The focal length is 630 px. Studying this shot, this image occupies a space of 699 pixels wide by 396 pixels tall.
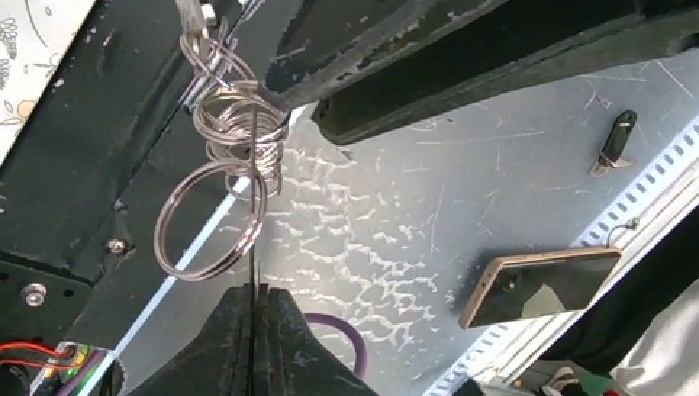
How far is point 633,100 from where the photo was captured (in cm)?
50.9

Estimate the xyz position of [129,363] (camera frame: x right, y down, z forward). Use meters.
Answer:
(-0.155, 0.117, 0.420)

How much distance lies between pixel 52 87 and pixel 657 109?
0.456 metres

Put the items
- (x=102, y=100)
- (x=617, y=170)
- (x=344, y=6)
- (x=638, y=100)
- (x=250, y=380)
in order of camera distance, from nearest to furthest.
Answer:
(x=250, y=380)
(x=344, y=6)
(x=102, y=100)
(x=638, y=100)
(x=617, y=170)

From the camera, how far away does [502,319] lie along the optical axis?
0.593 metres

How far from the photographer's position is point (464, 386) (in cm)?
65.7

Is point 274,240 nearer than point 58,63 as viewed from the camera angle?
No

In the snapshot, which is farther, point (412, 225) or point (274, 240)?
point (412, 225)

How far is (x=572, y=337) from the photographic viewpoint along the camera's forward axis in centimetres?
87.9

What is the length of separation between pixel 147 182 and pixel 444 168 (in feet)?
0.693

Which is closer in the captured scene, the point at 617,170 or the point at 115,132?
the point at 115,132

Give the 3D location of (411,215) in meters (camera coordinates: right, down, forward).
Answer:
(0.043, 0.013, 0.466)

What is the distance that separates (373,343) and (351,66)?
44.2 cm

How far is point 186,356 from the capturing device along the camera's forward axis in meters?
0.092

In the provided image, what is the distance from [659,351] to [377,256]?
1.891ft

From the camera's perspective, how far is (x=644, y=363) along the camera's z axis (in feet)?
2.867

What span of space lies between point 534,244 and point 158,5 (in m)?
0.392

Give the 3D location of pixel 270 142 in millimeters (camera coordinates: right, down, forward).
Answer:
(-19, -13, 147)

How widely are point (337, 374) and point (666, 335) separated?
35.64 inches

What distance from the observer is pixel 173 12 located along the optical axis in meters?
0.299

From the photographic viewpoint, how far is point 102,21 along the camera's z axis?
284 millimetres

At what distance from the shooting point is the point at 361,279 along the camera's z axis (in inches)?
18.96

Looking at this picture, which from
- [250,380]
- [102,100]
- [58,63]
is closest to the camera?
[250,380]
